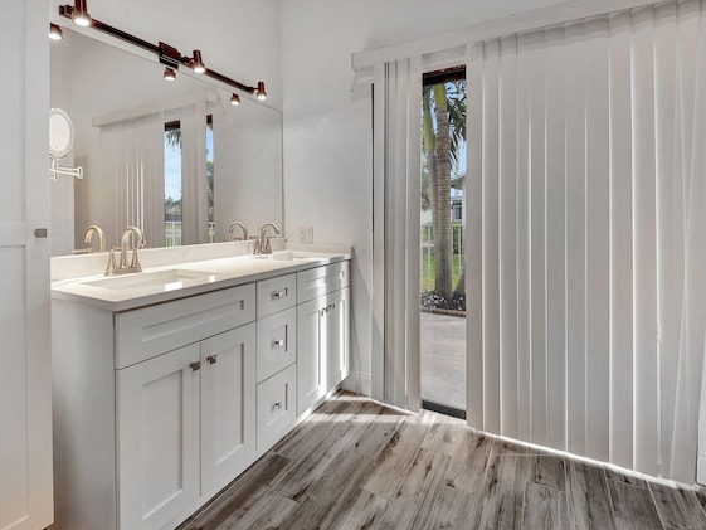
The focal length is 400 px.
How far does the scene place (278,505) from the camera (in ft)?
5.16

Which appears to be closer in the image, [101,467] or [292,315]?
[101,467]

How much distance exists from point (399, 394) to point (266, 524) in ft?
3.75

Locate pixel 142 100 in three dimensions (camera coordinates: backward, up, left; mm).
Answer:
(-1846, 785, 1003)

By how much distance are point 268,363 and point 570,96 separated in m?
1.85

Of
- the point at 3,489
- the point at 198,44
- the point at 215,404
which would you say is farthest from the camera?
the point at 198,44

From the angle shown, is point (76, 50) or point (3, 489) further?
point (76, 50)

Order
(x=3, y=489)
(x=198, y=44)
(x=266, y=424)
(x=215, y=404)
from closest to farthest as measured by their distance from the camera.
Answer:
(x=3, y=489) → (x=215, y=404) → (x=266, y=424) → (x=198, y=44)

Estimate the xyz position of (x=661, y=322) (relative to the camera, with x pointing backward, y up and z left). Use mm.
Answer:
(-1774, -248, -1317)

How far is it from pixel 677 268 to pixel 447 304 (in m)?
1.06

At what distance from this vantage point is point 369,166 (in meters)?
2.50

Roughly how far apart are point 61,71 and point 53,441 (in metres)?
1.40

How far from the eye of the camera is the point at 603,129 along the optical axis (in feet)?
5.97

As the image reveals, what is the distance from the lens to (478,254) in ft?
6.93

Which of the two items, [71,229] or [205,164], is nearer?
[71,229]

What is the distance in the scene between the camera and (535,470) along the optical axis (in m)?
1.87

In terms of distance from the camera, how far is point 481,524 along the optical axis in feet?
4.95

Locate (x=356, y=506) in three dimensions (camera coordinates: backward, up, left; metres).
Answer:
(-1.59, -0.96, -0.01)

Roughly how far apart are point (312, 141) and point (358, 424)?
182 cm

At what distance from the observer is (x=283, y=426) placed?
196 centimetres

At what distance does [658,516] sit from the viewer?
158 centimetres

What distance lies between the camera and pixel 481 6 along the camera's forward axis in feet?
7.03

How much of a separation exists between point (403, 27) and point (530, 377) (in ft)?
6.79
